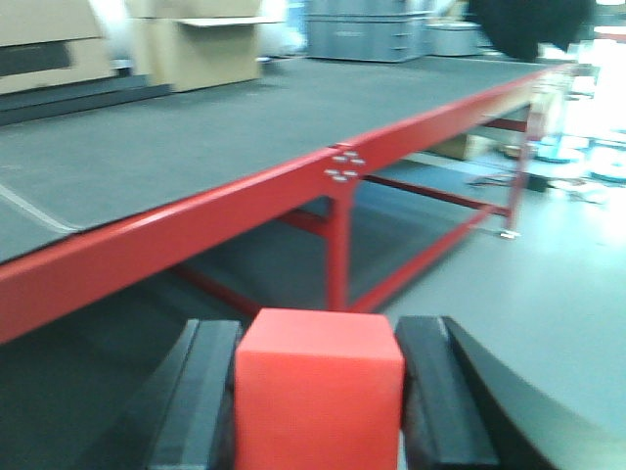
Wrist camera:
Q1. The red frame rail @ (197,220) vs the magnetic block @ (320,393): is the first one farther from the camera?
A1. yes

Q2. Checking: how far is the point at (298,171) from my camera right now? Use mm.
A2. 999 mm.

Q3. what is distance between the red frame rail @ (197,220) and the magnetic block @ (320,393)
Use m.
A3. It comes to 0.766 m.

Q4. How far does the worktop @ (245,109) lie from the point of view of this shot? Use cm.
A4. That's 144.9 cm.

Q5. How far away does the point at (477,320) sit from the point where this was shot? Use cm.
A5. 174.7 cm, roughly.

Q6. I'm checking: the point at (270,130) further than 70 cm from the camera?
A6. yes

